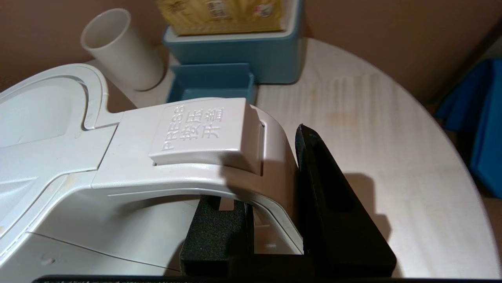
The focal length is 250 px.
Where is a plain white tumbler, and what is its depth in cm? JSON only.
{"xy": [135, 71], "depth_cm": 36.8}
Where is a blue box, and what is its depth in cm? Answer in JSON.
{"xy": [272, 50], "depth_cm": 29.2}
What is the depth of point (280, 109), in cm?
34.2
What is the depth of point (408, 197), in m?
0.26
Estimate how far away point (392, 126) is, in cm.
29.6
